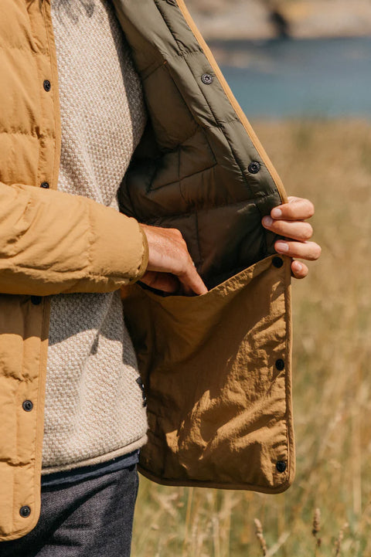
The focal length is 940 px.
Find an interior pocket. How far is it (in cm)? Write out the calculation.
Pixel: (218, 381)
Endpoints: (218, 286), (218, 485)
Size in the image = 485 - 286 = 199 px
Physical size: about 31.2 cm
Distance from the camera = focal length * physical size / size in the image = 940 * 31.2 / 199 = 147.4 cm
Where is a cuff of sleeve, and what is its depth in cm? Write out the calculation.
Pixel: (117, 246)
Endpoints: (103, 205), (129, 282)
Size in the image = sqrt((129 - 103)^2 + (282 - 205)^2) = 81 px
Physical size: about 10.9 cm
Distance from the camera = focal length * physical size / size in the image = 940 * 10.9 / 81 = 126.5 cm
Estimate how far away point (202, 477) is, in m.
1.500
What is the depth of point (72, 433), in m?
1.290
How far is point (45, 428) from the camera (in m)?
1.269
